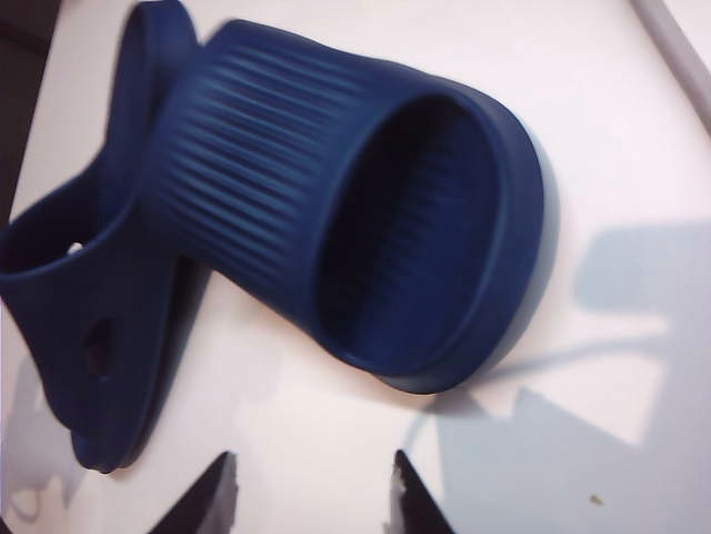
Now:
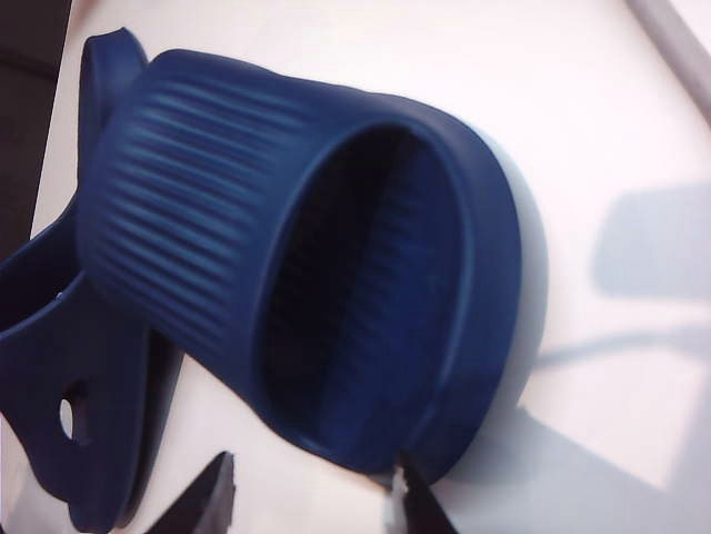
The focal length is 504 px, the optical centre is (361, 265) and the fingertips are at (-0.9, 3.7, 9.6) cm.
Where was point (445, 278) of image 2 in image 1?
[478, 224]
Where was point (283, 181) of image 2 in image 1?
[346, 135]
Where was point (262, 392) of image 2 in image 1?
[315, 311]
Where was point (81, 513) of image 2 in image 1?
[88, 447]
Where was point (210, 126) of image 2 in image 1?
[278, 86]
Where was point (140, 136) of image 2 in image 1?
[212, 90]
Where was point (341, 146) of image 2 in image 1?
[398, 108]
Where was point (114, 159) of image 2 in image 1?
[187, 109]
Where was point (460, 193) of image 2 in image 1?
[498, 152]
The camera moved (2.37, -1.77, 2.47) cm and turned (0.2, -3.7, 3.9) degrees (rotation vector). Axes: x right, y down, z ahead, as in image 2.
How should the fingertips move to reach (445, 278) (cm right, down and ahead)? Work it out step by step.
In image 1: (478, 224)
Lens distortion: small
With the camera's turn undone = (478, 224) rotated by (-0.2, 3.7, -3.9) degrees = (510, 216)
Shift in x = 510 - 445 = 65 px
Pixels from centre = 510 - 361 = 149 px
Depth = (focal length * move right - pixels from centre * move ahead) / shift = (504 * 2.37 - 149 * 2.47) / 65 = (1194.48 - 368.03) / 65 = 826.45 / 65 = 12.7 cm
Right of the camera = (x - centre x) * depth / focal length = (445 - 361) * 12.7 / 504 = 2.1 cm
Down from the camera = (y - centre y) * depth / focal length = (278 - 265) * 12.7 / 504 = 0.3 cm
Offset = (right, down, depth) - fingertips = (2.1, 0.3, 12.7) - (-0.9, 3.7, 9.6) = (3.0, -3.4, 3.1) cm
Between the fingers? no
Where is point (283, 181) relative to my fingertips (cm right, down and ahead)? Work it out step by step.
In image 1: (346, 135)
Lens distortion: small
With the camera's turn undone = (346, 135) rotated by (-0.2, 3.7, -3.9) degrees = (370, 137)
Shift in x = 370 - 283 = 87 px
Pixels from centre = 370 - 361 = 9 px
Depth = (focal length * move right - pixels from centre * move ahead) / shift = (504 * 2.37 - 9 * 2.47) / 87 = (1194.48 - 22.23) / 87 = 1172.25 / 87 = 13.5 cm
Right of the camera = (x - centre x) * depth / focal length = (283 - 361) * 13.5 / 504 = -2.1 cm
Down from the camera = (y - centre y) * depth / focal length = (181 - 265) * 13.5 / 504 = -2.2 cm
Offset = (right, down, depth) - fingertips = (-2.1, -2.2, 13.5) - (-0.9, 3.7, 9.6) = (-1.2, -5.9, 3.9) cm
Between the fingers? no
